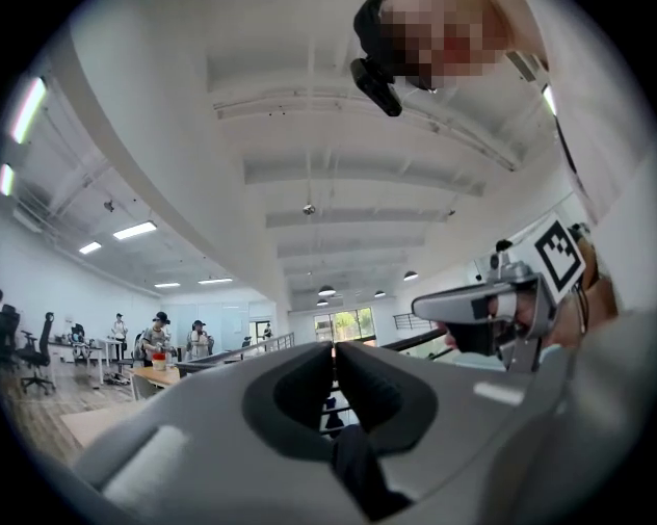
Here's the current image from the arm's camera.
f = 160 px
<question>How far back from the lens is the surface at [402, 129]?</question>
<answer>Close to 6.3 ft.</answer>
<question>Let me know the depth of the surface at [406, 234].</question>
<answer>17.6 ft or so.</answer>
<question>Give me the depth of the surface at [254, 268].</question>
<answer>About 9.8 ft from the camera.</answer>
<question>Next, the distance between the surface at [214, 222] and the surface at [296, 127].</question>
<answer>Approximately 5.6 ft.</answer>
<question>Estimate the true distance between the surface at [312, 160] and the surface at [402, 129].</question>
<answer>About 5.2 ft.</answer>
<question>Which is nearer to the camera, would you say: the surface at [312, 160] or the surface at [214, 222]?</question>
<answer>Pretty sure it's the surface at [214, 222].</answer>
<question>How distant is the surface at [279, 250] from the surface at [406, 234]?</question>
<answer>Looks like 15.0 ft.</answer>
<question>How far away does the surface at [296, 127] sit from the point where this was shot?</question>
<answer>5.9 ft, roughly.</answer>
